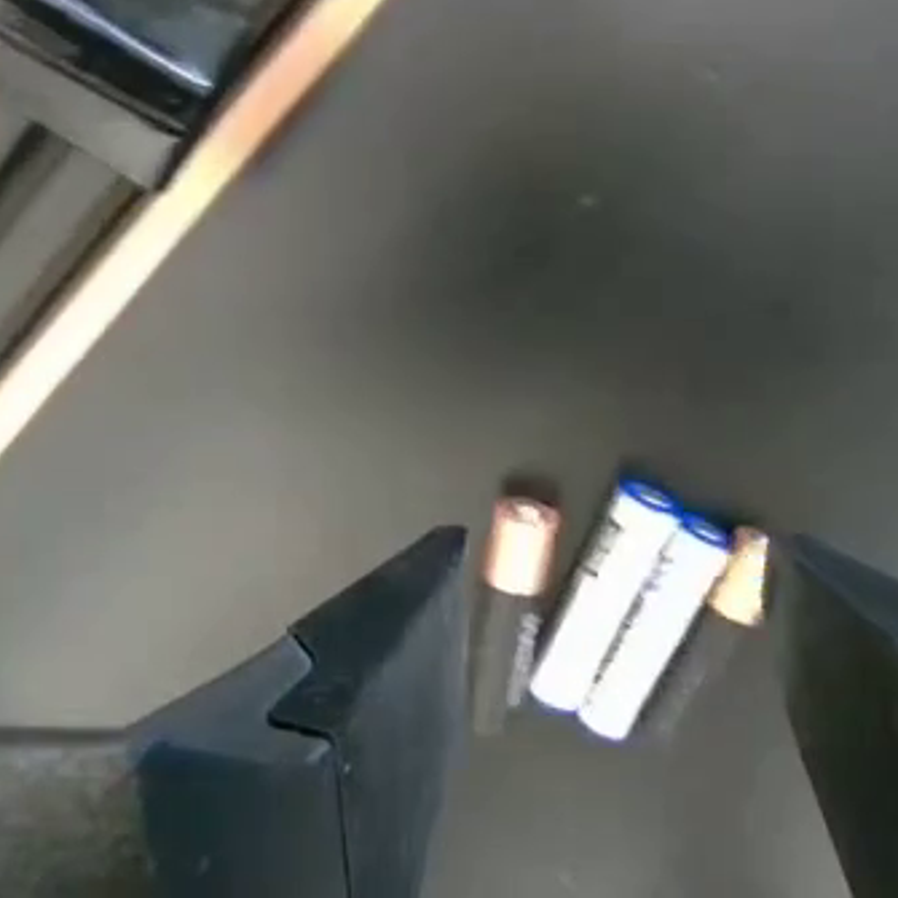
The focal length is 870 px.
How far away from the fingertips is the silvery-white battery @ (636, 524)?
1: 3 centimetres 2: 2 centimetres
1
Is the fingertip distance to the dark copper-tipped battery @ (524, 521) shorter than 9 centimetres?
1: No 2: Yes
2
